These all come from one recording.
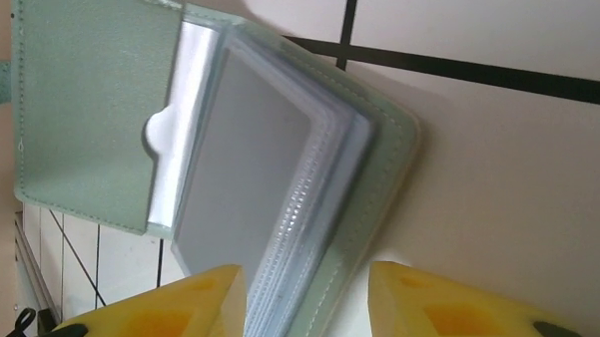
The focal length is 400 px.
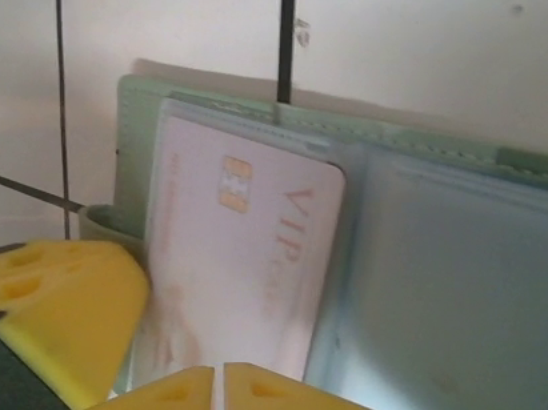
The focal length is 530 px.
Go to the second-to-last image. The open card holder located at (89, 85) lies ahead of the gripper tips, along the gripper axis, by 67 mm.
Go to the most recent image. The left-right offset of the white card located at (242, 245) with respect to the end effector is 5 mm to the right.
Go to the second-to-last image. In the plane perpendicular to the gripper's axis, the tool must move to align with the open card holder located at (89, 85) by 78 mm to the left and 26 mm up.
